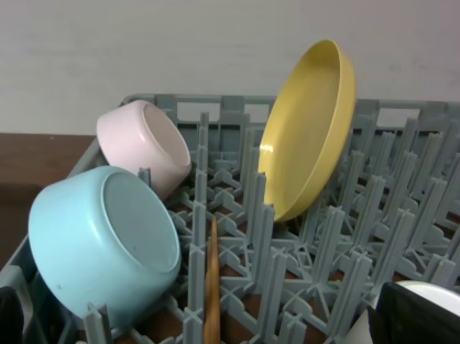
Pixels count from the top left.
After a 20 in push forward along its pointing axis, is the end effector still shy of the plate at (305, 126)? Yes or no?
No
Tell me if the plate at (305, 126) is further right than the fingers. Yes or no?
Yes
